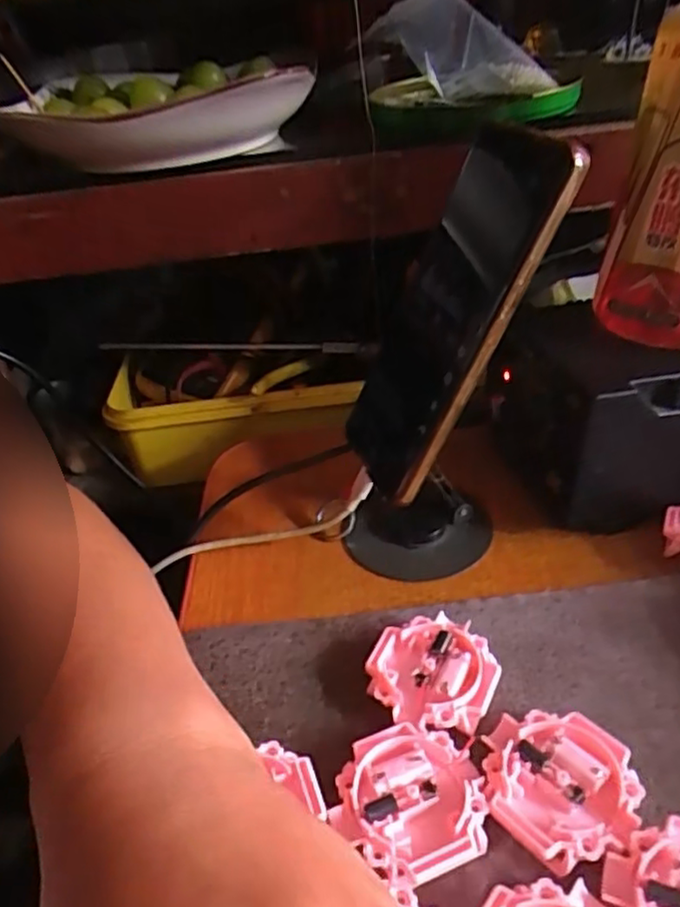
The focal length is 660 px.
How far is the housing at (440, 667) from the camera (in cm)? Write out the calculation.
Opposite edges: (365, 672), (501, 672)
Physical size across the line of sight ~ 5.8 cm
Size in pixels = 501 - 365 = 136 px
Distance from the camera = focal length * physical size / size in pixels = 660 * 5.8 / 136 = 28.1 cm
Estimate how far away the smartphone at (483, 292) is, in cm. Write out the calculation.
Opposite edges: (543, 133), (370, 479)
Physical size across the line of sight ~ 17.5 cm
Size in pixels = sqrt((543 - 370)**2 + (479 - 133)**2) = 387 px
Distance from the camera = focal length * physical size / size in pixels = 660 * 17.5 / 387 = 29.8 cm
